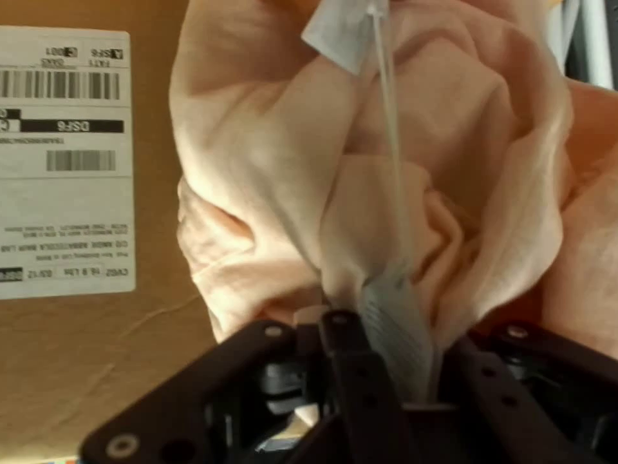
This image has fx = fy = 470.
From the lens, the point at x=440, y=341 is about 12.0 cm away.
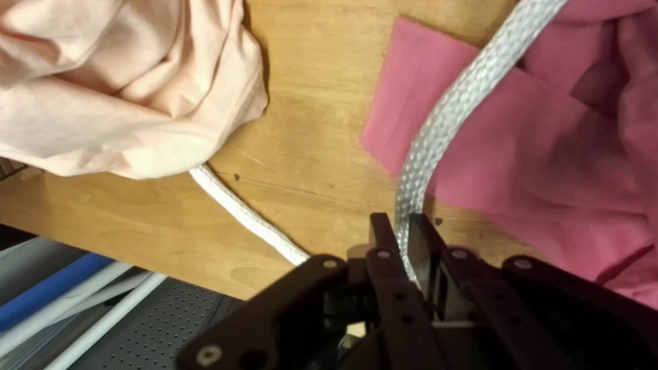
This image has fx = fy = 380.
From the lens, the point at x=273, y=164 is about 27.5 cm away.
